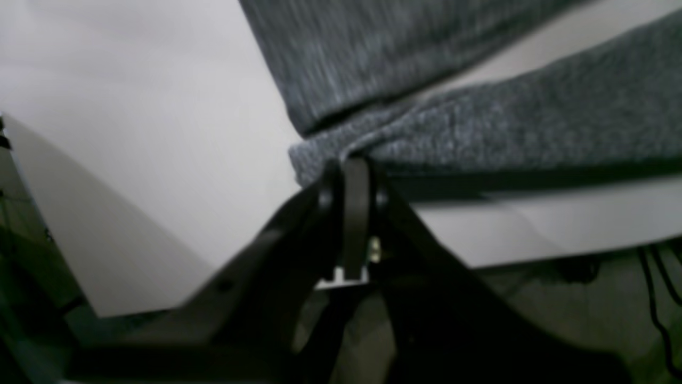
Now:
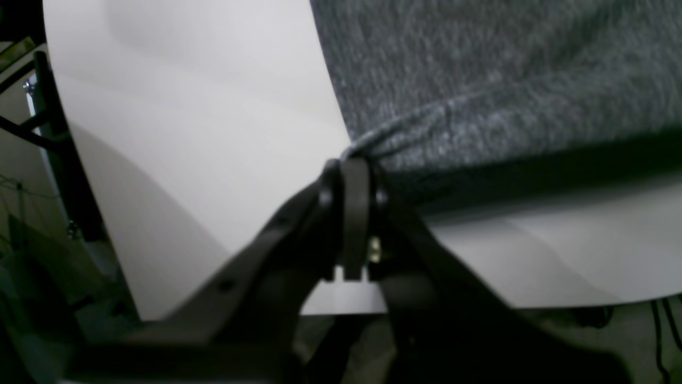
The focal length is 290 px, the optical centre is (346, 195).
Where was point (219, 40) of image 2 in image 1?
out of view
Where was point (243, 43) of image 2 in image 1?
out of view
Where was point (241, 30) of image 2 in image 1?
out of view
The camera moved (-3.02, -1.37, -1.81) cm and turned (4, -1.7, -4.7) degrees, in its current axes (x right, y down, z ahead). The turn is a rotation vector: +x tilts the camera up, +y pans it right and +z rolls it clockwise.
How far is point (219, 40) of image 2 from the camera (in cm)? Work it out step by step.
Same point in image 1: out of view, so can't triangulate
Depth by eye ≈ 20.5 cm
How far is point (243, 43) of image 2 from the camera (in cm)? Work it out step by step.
Same point in image 1: out of view, so can't triangulate
Depth by eye ≈ 20.0 cm
